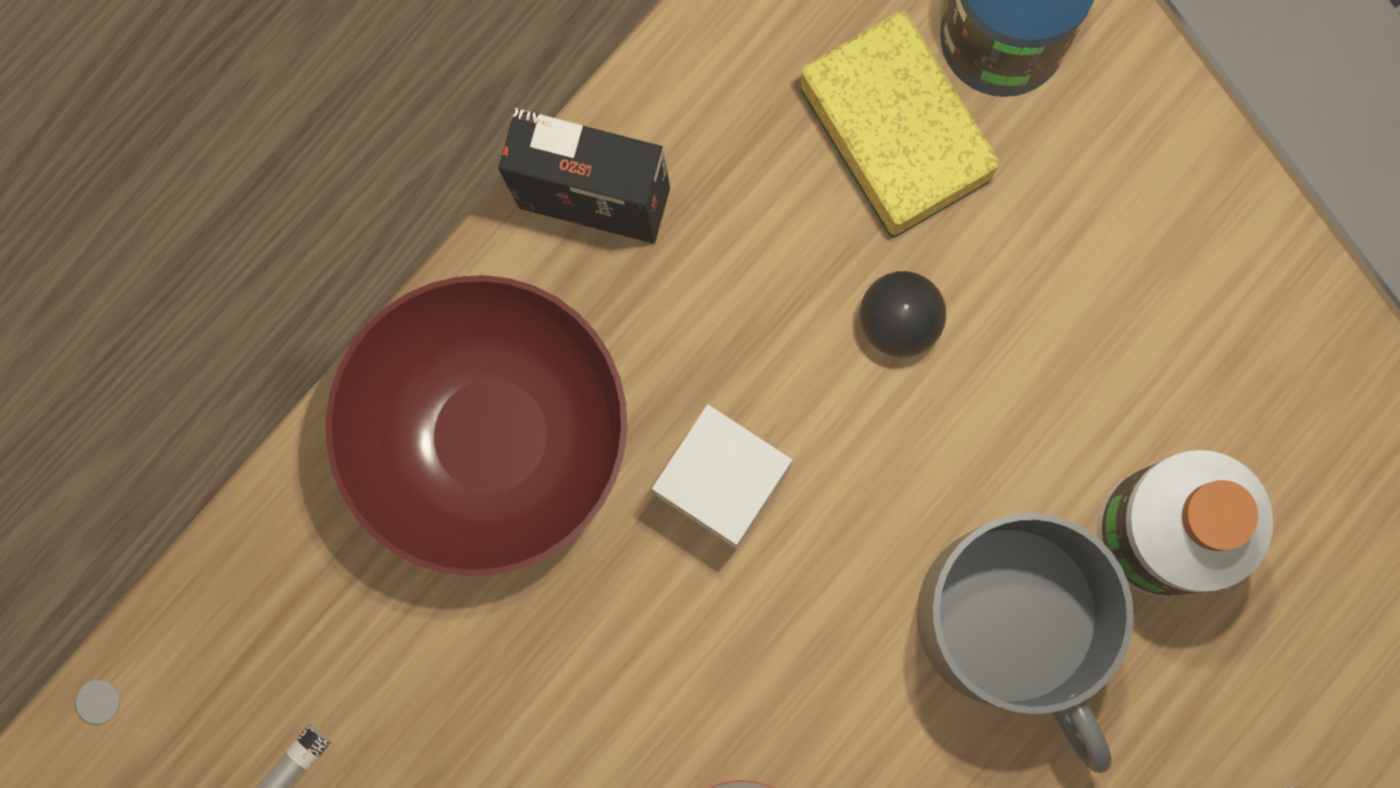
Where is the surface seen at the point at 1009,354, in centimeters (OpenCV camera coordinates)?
(15.5, -2.0, 97.6)

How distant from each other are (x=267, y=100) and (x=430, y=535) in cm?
103.7

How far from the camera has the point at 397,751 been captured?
958 millimetres

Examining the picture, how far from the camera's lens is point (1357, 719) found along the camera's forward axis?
0.949 m

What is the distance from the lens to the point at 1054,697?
912mm

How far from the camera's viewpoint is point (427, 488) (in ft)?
3.174

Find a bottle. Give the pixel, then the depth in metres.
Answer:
(1187,524), 0.841 metres

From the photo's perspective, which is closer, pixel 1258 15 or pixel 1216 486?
pixel 1216 486

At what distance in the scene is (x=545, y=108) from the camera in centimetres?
187.2

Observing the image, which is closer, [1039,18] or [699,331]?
[1039,18]

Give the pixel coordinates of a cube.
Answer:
[722, 476]

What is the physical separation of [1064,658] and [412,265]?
3.415ft

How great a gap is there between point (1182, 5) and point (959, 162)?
0.482ft

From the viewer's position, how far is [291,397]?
184.2 cm

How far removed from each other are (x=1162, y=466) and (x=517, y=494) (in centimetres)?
31.3

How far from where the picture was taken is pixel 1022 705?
88.4 centimetres

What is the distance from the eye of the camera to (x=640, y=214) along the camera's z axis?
0.923 m

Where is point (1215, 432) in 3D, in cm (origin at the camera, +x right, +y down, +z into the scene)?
(25.7, 1.9, 96.9)

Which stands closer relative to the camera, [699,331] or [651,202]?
[651,202]
